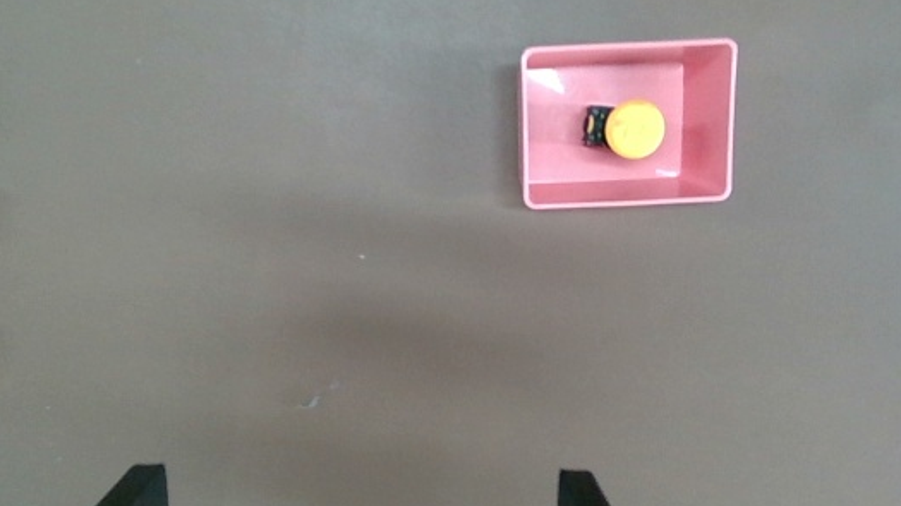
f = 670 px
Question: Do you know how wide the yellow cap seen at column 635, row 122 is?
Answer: 1.5 in

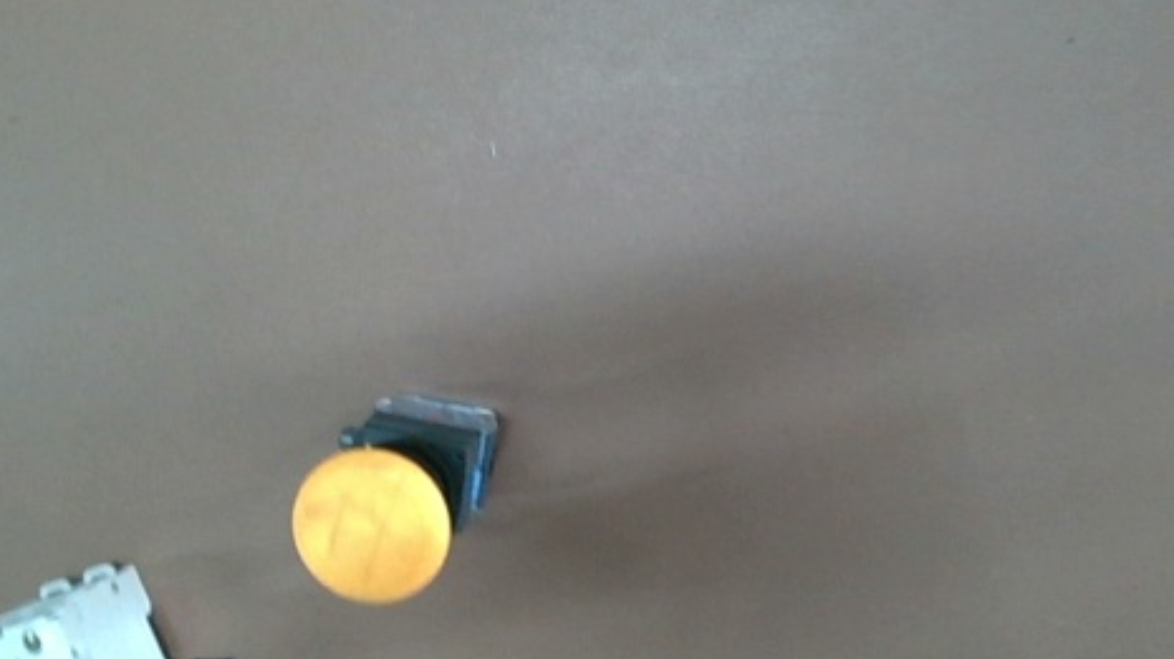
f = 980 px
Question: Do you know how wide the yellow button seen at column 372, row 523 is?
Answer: 1.5 in

